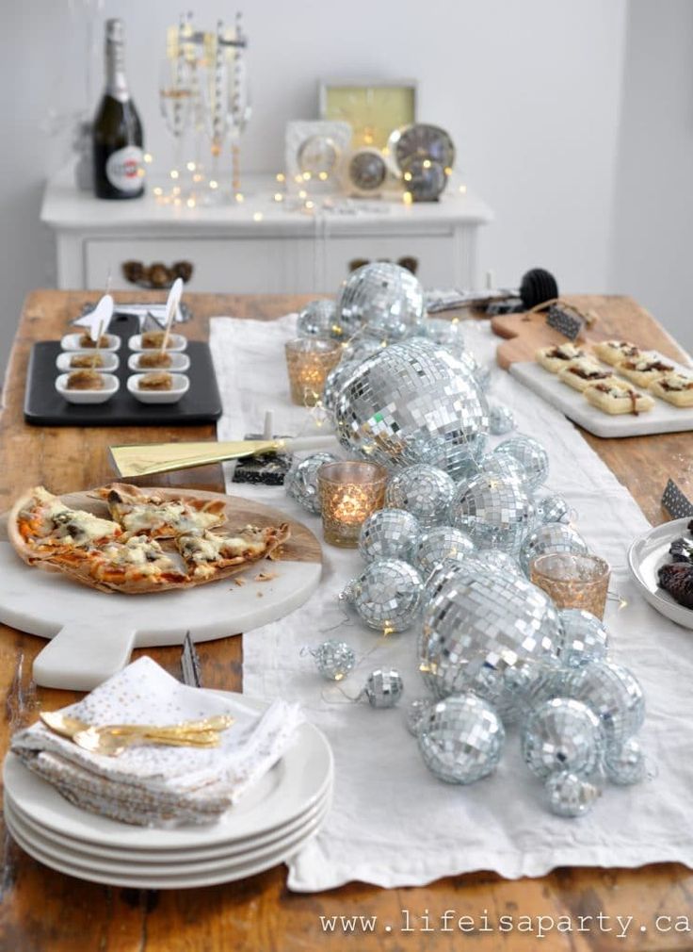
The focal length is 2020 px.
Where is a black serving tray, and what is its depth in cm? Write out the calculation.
Position in the image: (122, 400)
Opposite edges: (25, 390), (217, 390)
Span in the image = 217 - 25 = 192 px
Real span ~ 19.7 cm
Distance = focal length * real span / span in the image = 2020 * 19.7 / 192 = 207.3 cm
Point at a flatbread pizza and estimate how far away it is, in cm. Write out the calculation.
Position in the image: (136, 539)
Opposite edges: (8, 532), (282, 545)
Span in the image = sqrt((282 - 8)**2 + (545 - 532)**2) = 274 px
Real span ~ 23.3 cm
Distance = focal length * real span / span in the image = 2020 * 23.3 / 274 = 171.8 cm
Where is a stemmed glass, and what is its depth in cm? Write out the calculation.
Position in the image: (237, 101)
Opposite edges: (235, 196), (237, 13)
Span in the image = sqrt((237 - 235)**2 + (196 - 13)**2) = 183 px
Real span ~ 28.2 cm
Distance = focal length * real span / span in the image = 2020 * 28.2 / 183 = 311.3 cm
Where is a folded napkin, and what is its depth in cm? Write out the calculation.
Position in the image: (160, 765)
Opposite edges: (20, 757), (291, 740)
Span in the image = sqrt((291 - 20)**2 + (757 - 740)**2) = 272 px
Real span ~ 18.9 cm
Distance = focal length * real span / span in the image = 2020 * 18.9 / 272 = 140.4 cm
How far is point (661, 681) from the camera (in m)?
1.588
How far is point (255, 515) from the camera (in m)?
1.804
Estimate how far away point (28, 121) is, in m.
3.241
